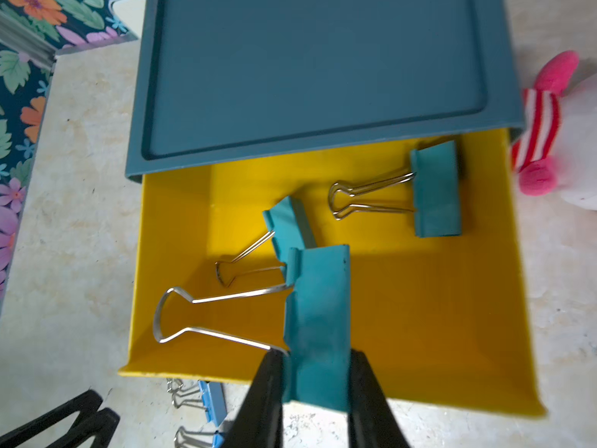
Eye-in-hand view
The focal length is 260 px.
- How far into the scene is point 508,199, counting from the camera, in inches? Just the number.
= 4.2
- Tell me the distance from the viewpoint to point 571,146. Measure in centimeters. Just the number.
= 20.9
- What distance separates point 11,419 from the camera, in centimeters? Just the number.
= 45.6
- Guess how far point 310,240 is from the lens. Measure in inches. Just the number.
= 7.1
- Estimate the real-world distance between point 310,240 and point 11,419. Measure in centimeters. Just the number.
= 61.7
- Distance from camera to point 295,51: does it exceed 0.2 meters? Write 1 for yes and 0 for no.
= 0
